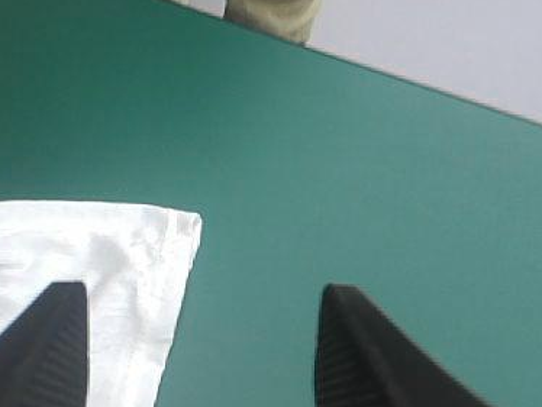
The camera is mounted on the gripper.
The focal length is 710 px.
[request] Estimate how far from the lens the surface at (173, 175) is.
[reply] Estimated at 448 mm.
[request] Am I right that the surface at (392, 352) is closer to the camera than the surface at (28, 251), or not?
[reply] Yes
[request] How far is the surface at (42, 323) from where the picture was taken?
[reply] That's 99 mm.
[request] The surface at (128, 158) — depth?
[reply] That's 447 mm.
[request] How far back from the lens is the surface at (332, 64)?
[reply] Estimated at 499 mm.
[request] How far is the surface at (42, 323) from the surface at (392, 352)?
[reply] It's about 48 mm.
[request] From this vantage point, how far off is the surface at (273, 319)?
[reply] Looks like 424 mm.
